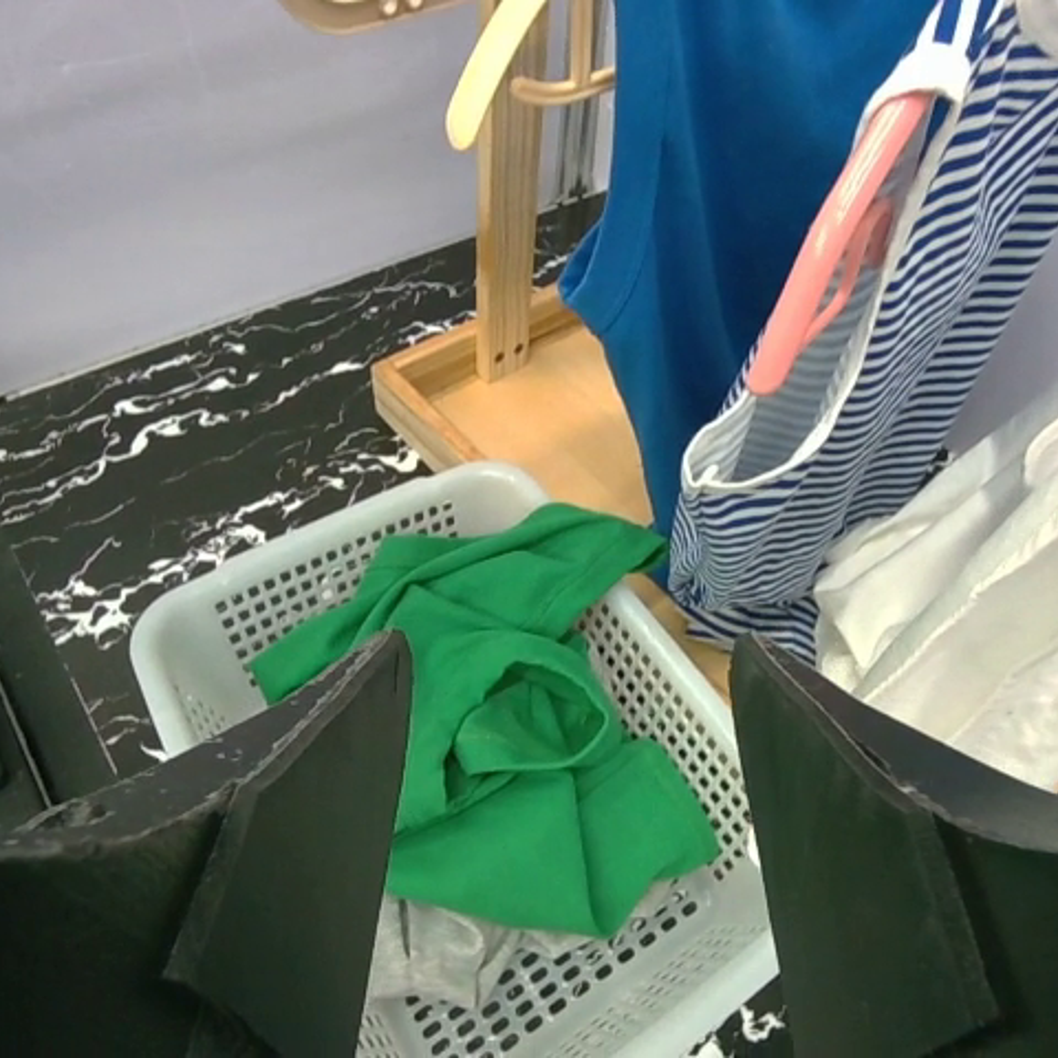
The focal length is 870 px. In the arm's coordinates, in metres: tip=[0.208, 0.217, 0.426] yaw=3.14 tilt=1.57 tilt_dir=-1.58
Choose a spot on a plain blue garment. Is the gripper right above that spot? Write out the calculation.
Plain blue garment: pixel (743, 93)
Going straight down, the gripper lands: below the picture
Gap right in the picture ≈ 0.082 m
Gap up in the picture ≈ 0.308 m
Picture right, in the arm's axes = (cos(yaw), sin(yaw)) = (cos(3.14), sin(3.14)) = (-1.000, 0.002)
Picture up, in the arm's axes = (-sin(yaw), cos(yaw)) = (-0.002, -1.000)
Move = gap right × picture right + gap up × picture up = 0.082 × (-1.000, 0.002) + 0.308 × (-0.002, -1.000) = (-0.083, -0.308) m
Target = tip + move = (0.208, 0.217) + (-0.083, -0.308) = (0.125, -0.091) m
Length of the move = √((-0.083)² + (-0.308)²) = 0.319 m
Lined up (within 0.02 m)? 0.319 ≥ 0.02, so no
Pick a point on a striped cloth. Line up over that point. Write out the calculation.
Striped cloth: pixel (973, 214)
Going straight down, the gripper lands: below the picture
Gap right in the picture ≈ 0.147 m
Gap up in the picture ≈ 0.199 m
Picture right, in the arm's axes = (cos(yaw), sin(yaw)) = (cos(3.14), sin(3.14)) = (-1.000, 0.002)
Picture up, in the arm's axes = (-sin(yaw), cos(yaw)) = (-0.002, -1.000)
Move = gap right × picture right + gap up × picture up = 0.147 × (-1.000, 0.002) + 0.199 × (-0.002, -1.000) = (-0.147, -0.199) m
Target = tip + move = (0.208, 0.217) + (-0.147, -0.199) = (0.061, 0.018) m
Length of the move = √((-0.147)² + (-0.199)²) = 0.247 m
Lined up before moving (within 0.02 m)? 0.247 ≥ 0.02, so no
